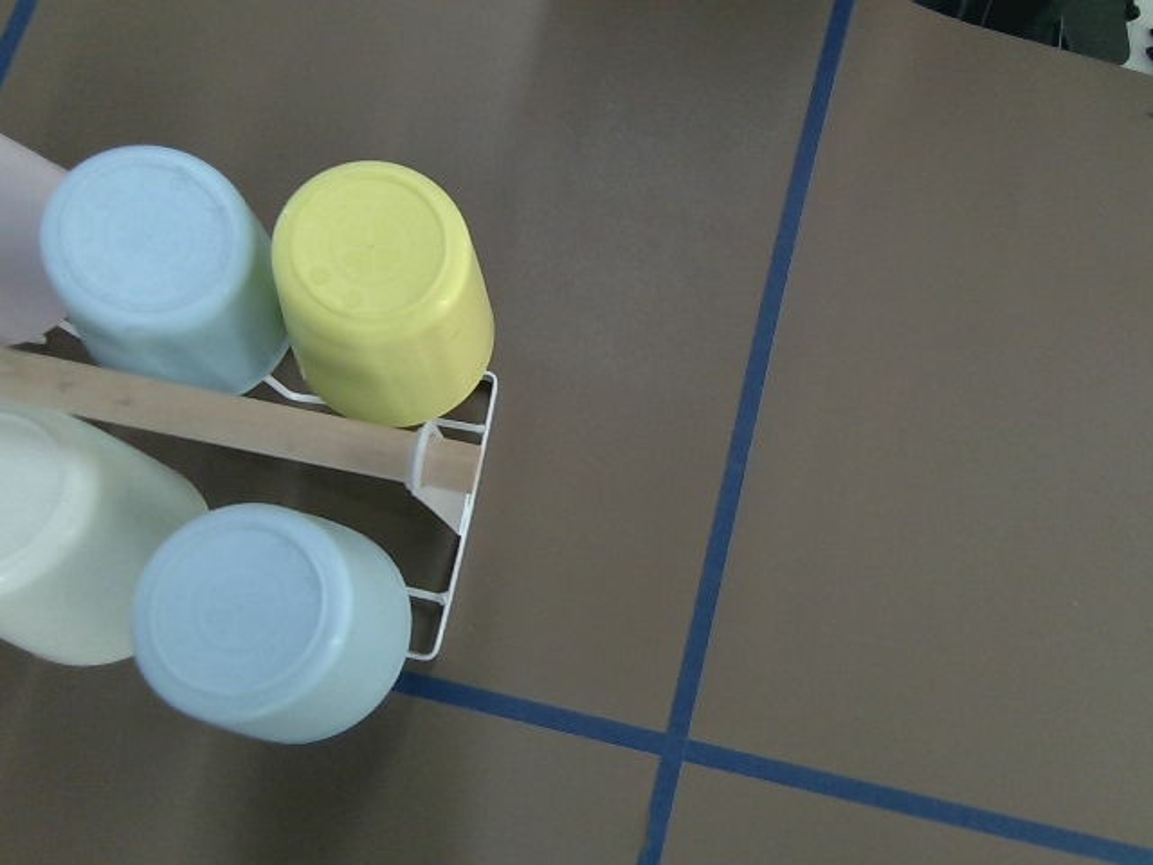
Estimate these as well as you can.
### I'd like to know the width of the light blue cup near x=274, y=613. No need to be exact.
Just about 58 mm.

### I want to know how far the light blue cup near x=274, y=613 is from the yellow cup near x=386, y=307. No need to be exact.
Estimated: 88 mm.

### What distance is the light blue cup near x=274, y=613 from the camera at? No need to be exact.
About 217 mm.

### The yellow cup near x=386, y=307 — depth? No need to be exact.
Roughly 236 mm from the viewpoint.

